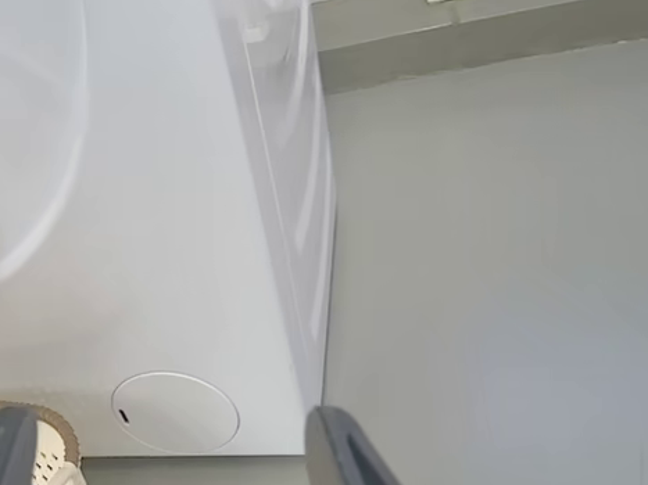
Looking at the white washing machine @ [150, 234] and point [623, 190], the one further back is point [623, 190].
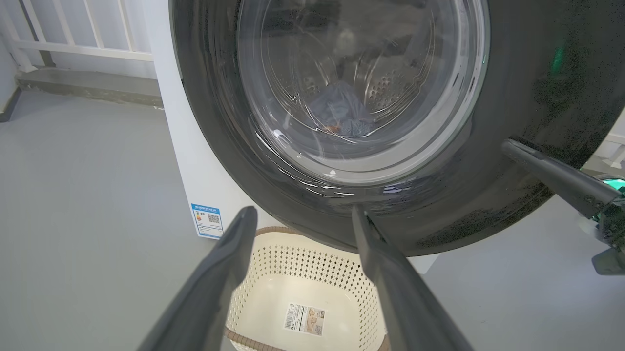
Looking at point [331, 336] and point [94, 258], the one further back is point [94, 258].
